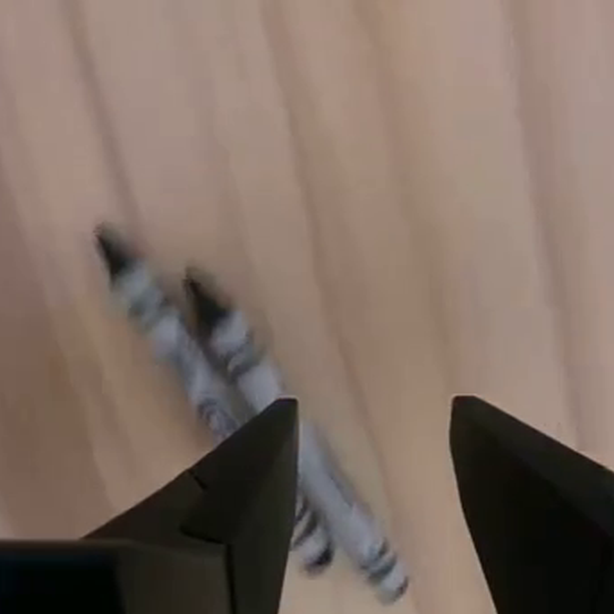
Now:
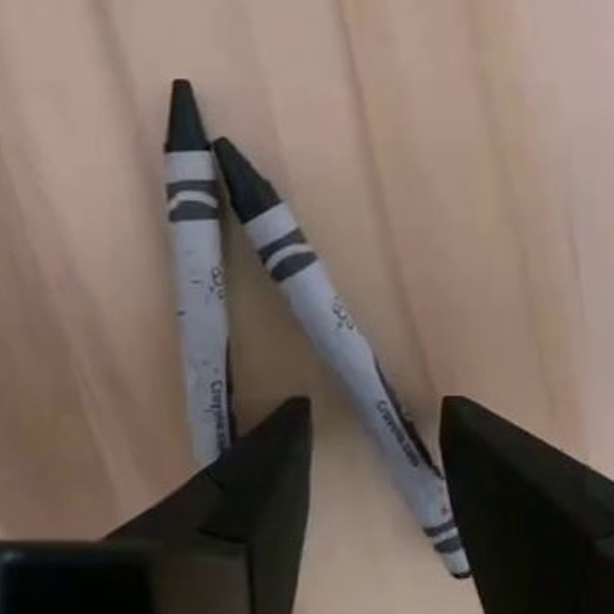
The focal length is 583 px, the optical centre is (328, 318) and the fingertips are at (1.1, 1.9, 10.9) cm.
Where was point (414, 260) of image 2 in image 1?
[351, 334]
